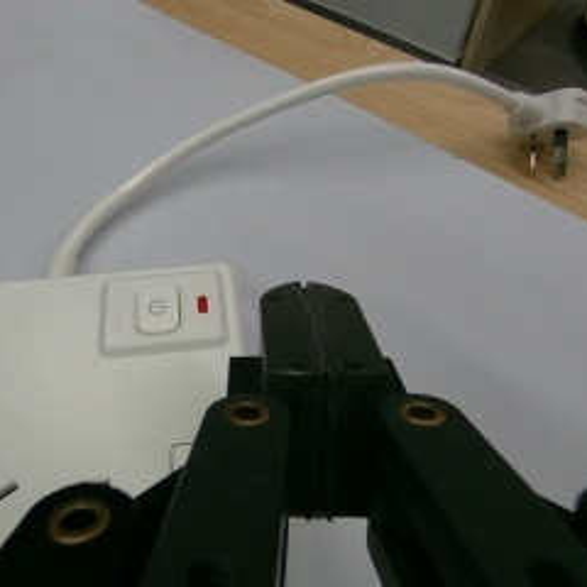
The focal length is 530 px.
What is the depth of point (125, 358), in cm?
15.6
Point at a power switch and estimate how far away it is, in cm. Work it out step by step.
Pixel: (160, 297)
Endpoints: (138, 309), (179, 309)
Apparent span = 179 - 138 = 41 px
Real span ≈ 1.3 cm
Depth = focal length × real span / apparent span = 530 × 1.3 / 41 = 16.8 cm
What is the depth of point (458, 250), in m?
0.21
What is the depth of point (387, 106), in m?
0.30
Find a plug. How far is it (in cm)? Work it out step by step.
Pixel: (558, 116)
Endpoints: (556, 91), (556, 177)
Apparent span = 177 - 91 = 86 px
Real span ≈ 4.1 cm
Depth = focal length × real span / apparent span = 530 × 4.1 / 86 = 25.3 cm
